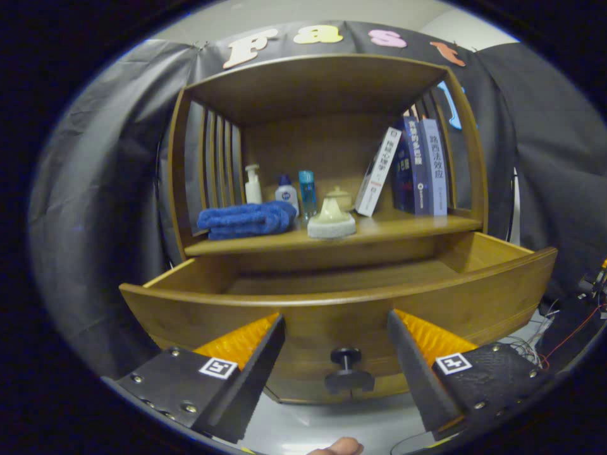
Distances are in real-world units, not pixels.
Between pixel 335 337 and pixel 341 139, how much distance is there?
0.63m

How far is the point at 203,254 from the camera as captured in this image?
0.33 meters

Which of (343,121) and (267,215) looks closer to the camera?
(267,215)

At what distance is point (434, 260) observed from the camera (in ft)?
1.27

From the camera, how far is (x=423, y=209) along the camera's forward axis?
1.316 ft

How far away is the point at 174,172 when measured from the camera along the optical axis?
1.003 ft

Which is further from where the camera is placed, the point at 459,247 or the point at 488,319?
the point at 459,247

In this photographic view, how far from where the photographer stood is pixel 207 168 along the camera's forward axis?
0.45 m

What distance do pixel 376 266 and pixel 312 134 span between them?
49.7 centimetres

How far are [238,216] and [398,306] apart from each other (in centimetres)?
31.1

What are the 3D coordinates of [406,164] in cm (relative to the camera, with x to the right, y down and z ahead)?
(23.2, -17.2, 41.9)

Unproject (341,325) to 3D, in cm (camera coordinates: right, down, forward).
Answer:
(2.6, 8.4, 13.6)

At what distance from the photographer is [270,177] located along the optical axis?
0.64 m

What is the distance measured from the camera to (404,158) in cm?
42.1

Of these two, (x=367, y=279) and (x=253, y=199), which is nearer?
(x=367, y=279)

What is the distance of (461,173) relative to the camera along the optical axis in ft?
2.03

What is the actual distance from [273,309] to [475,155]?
15.63 inches
